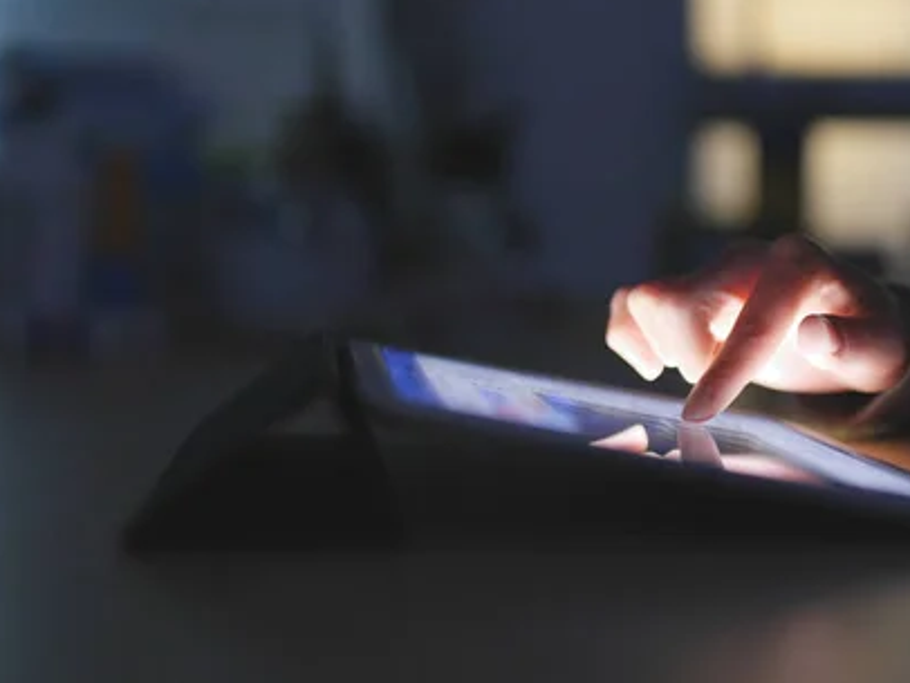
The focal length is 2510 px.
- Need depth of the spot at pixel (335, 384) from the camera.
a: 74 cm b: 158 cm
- a
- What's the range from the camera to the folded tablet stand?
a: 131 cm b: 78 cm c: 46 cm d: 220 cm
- b
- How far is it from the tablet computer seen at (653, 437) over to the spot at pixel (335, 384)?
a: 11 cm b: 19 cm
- a
